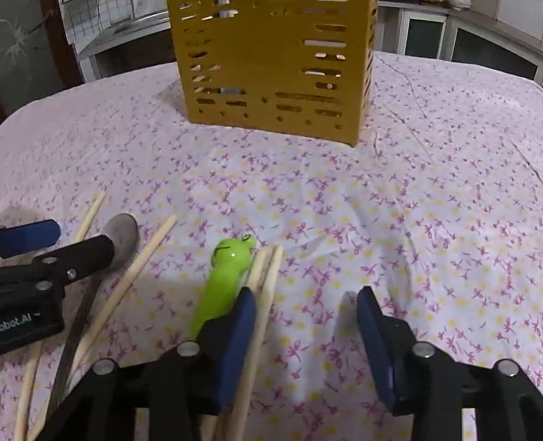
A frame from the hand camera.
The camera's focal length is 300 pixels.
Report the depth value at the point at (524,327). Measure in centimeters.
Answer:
10.0 cm
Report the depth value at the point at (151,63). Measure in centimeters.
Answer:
84.8 cm
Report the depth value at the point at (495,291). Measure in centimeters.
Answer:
11.7 cm
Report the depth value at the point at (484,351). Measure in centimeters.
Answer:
9.9 cm
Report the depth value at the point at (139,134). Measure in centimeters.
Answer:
24.7 cm
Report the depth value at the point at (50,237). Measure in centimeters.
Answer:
16.8 cm
